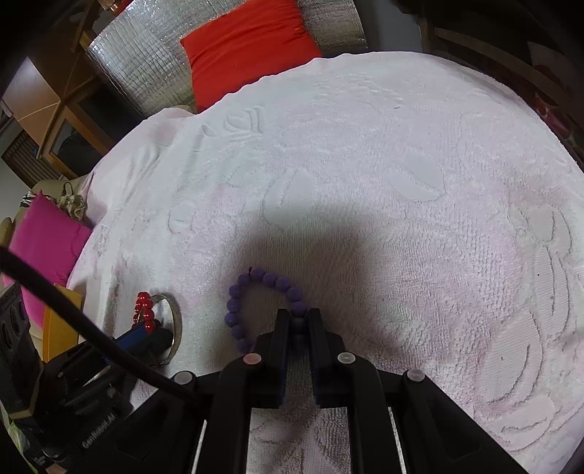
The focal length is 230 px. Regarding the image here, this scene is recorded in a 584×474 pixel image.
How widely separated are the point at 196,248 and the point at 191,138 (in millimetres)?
280

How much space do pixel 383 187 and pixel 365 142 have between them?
5.8 cm

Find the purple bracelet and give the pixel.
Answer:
(234,310)

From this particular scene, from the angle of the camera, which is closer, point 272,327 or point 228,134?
point 272,327

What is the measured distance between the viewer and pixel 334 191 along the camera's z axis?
15.7 cm

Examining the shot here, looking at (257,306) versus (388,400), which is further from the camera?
(257,306)

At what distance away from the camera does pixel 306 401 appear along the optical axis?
0.333ft

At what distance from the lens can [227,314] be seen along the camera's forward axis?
5.39 inches

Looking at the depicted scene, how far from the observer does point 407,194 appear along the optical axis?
5.33 inches

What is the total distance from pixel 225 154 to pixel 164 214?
0.329 ft

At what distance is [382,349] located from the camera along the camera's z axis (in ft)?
0.335

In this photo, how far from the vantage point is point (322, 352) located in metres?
0.085

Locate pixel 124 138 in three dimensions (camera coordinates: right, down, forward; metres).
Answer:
(-0.541, -0.373, 0.477)

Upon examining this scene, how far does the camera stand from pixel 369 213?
0.140m

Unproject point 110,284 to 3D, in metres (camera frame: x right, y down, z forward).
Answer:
(-0.256, 0.038, 0.229)

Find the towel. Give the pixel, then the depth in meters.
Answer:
(402, 182), 0.141 meters

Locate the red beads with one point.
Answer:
(143, 310)

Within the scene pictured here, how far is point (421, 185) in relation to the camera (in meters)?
0.135

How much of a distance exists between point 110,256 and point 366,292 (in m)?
0.358

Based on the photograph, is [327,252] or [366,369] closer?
[366,369]
